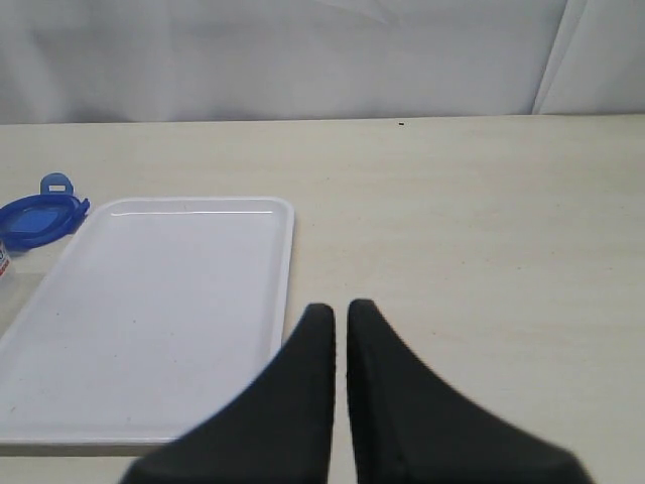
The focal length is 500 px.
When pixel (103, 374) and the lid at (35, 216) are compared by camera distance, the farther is the lid at (35, 216).
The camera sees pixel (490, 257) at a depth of 17 inches.
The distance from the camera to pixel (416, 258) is 17 inches.
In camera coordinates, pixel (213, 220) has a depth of 19 inches.
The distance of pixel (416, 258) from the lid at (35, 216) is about 15 inches.
